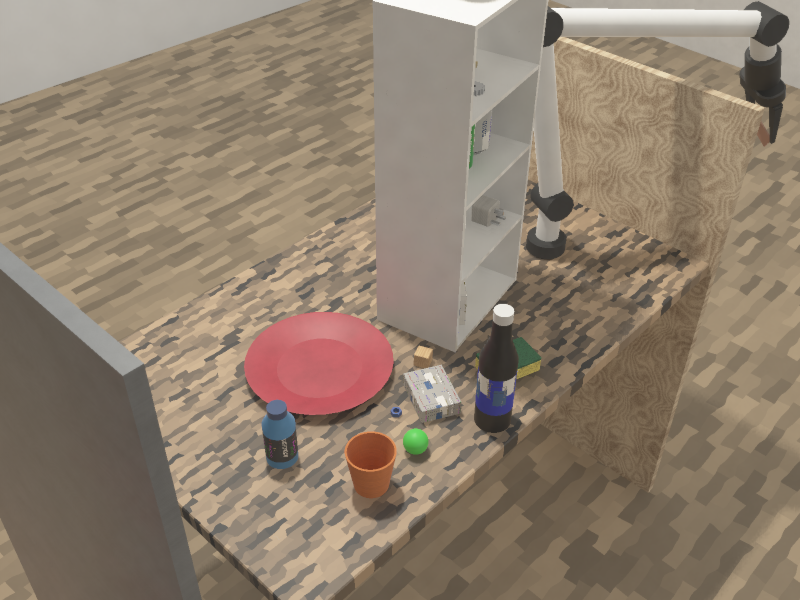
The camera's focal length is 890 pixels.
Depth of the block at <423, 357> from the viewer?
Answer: 1.52 metres
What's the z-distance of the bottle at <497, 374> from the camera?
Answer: 1.34 metres
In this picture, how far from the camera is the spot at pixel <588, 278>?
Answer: 1.73 metres
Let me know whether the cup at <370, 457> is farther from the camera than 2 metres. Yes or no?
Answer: no
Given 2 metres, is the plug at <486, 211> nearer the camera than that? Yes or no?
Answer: yes
